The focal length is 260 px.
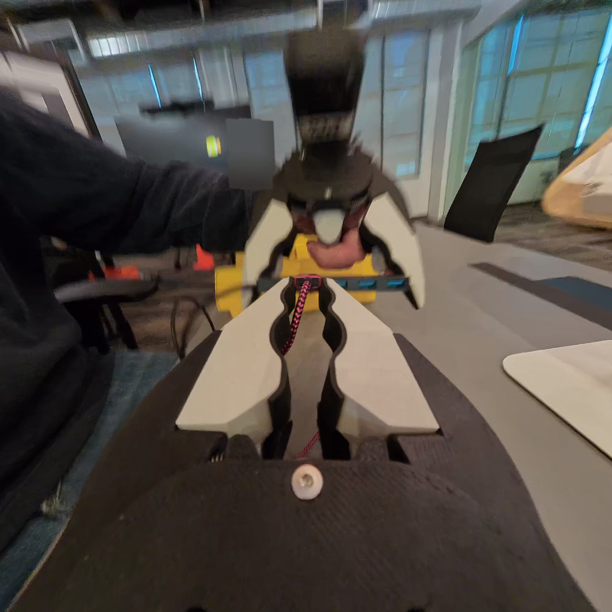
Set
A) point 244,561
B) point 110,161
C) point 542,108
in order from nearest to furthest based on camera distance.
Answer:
point 244,561
point 110,161
point 542,108

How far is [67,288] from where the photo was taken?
1.589 ft

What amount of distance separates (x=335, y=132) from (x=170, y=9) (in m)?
5.336

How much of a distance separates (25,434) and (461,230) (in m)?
1.499

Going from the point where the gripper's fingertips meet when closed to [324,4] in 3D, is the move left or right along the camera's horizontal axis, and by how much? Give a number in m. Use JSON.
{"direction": "right", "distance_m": 0.233}

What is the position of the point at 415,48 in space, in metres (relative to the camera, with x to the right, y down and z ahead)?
(1.732, -4.089, 4.074)

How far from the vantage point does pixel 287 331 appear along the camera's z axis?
10.8 cm

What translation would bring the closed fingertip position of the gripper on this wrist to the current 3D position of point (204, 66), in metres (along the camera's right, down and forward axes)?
(-1.520, -3.581, 3.702)

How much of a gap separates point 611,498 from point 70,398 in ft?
1.552

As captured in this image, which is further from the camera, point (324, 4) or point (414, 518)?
point (324, 4)

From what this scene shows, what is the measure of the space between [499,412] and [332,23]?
1.024 feet

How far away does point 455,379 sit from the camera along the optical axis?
0.282 metres

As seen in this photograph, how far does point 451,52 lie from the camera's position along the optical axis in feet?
12.690

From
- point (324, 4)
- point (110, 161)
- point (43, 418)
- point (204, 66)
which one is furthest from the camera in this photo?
point (204, 66)

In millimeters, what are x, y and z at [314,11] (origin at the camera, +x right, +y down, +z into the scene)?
(105, -3802, 3320)

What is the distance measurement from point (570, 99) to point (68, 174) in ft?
23.127

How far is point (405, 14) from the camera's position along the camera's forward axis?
336.5cm

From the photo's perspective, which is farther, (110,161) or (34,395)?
(110,161)

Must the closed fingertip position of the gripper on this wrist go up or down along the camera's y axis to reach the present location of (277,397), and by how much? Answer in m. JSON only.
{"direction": "down", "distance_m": 0.040}

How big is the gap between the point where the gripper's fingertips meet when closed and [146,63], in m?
5.711

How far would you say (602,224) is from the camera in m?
0.212

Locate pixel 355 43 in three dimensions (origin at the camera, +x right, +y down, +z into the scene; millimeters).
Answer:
(25, -133, 130)

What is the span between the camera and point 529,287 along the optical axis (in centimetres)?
45.4

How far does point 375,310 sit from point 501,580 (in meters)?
0.419

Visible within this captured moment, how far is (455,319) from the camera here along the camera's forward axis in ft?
1.278

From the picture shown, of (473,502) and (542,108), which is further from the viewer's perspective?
(542,108)

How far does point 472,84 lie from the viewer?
411.5 cm
